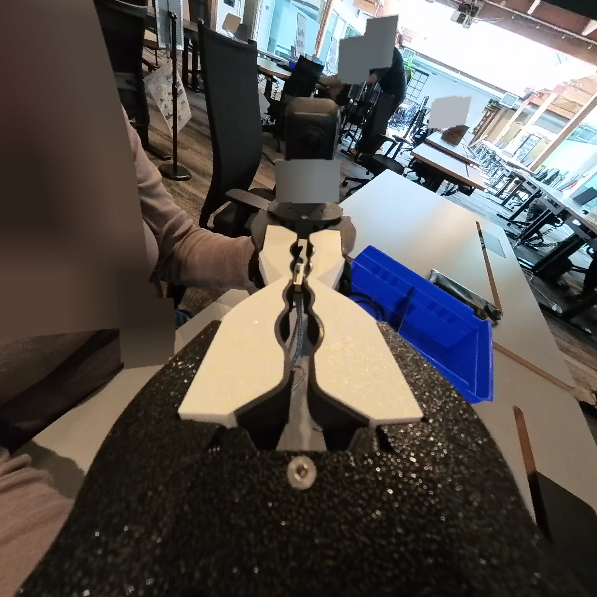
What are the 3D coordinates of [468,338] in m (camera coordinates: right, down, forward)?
(0.342, 0.081, 0.505)

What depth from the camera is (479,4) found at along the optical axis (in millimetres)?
4394

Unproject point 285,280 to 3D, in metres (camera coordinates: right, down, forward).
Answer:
(-0.006, -0.009, 0.121)

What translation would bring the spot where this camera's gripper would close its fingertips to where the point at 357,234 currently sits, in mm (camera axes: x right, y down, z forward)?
(185, -190, 637)

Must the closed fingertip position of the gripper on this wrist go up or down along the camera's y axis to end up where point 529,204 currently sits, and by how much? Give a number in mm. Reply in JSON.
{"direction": "up", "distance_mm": 1733}

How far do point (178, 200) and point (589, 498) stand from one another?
2221 mm

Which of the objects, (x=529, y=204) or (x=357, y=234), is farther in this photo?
(x=529, y=204)

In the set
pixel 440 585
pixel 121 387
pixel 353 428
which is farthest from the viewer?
pixel 121 387

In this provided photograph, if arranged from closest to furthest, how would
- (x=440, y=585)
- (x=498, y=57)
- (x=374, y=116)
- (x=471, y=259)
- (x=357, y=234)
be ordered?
1. (x=440, y=585)
2. (x=357, y=234)
3. (x=471, y=259)
4. (x=374, y=116)
5. (x=498, y=57)

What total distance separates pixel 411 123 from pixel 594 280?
10.142 ft

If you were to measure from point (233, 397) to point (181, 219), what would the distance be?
412 millimetres

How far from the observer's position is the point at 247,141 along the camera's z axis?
3.516 ft

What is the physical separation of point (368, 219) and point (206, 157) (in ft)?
7.50

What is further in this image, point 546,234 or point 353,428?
point 546,234

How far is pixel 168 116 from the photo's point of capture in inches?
77.17

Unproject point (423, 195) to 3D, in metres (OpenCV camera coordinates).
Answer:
(0.685, -0.565, 1.378)

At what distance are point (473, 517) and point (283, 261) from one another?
0.519 ft

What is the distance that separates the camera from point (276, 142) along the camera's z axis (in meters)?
3.63

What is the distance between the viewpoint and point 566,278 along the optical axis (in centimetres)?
358.0

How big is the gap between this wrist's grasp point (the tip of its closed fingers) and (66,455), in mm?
303

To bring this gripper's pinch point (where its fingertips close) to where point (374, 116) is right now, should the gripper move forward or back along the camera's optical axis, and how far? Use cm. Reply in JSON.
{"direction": "forward", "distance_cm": 250.7}

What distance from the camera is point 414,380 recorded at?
0.07 metres

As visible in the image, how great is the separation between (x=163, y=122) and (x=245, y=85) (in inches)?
95.33

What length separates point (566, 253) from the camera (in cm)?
309.0

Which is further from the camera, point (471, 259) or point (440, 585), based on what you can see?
point (471, 259)

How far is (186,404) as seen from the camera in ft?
0.22

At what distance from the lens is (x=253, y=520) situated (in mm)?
43
